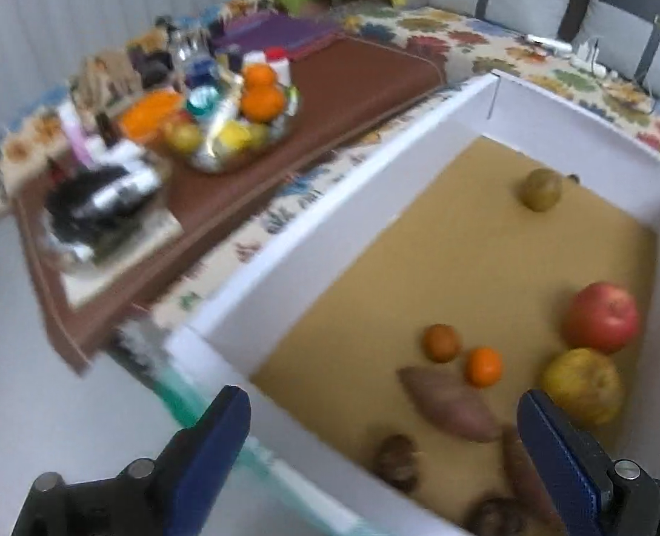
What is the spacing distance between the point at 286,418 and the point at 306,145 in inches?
20.64

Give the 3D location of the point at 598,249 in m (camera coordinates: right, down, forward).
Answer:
(0.301, -0.026, 0.345)

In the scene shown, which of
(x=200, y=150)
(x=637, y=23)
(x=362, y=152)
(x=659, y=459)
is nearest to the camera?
(x=659, y=459)

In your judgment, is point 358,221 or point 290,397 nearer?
point 290,397

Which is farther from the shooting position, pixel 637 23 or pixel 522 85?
pixel 637 23

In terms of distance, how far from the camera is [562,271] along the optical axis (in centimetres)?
33.0

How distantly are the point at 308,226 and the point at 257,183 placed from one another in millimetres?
352

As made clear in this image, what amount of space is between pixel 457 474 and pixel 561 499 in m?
0.20

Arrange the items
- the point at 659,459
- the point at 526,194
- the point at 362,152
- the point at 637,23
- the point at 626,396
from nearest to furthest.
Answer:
the point at 659,459 < the point at 626,396 < the point at 526,194 < the point at 362,152 < the point at 637,23

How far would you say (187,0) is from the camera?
6.401 ft

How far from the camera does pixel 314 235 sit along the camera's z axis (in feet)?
0.85

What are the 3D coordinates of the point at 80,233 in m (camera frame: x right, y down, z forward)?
(-0.338, -0.050, 0.421)

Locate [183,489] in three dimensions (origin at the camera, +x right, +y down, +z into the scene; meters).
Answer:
(-0.032, 0.045, 0.063)

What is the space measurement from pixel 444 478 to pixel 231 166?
49.7 cm

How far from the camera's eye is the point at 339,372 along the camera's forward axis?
286mm

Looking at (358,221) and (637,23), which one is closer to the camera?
(358,221)

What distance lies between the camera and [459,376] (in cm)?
27.5

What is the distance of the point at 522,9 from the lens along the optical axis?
0.96 metres

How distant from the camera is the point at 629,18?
723mm

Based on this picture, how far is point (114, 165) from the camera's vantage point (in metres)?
0.52

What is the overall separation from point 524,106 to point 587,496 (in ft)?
1.58

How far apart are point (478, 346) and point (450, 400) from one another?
0.07m

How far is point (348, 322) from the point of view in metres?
0.31
